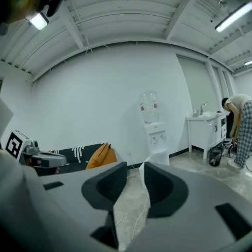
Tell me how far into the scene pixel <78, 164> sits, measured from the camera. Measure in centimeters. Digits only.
123.3
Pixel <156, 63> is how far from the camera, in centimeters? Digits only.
122.5
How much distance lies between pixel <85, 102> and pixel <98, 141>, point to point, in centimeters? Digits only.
78.3
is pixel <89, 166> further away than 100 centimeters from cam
no
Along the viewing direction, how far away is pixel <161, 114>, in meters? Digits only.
1.297
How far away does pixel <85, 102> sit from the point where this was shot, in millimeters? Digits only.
1327
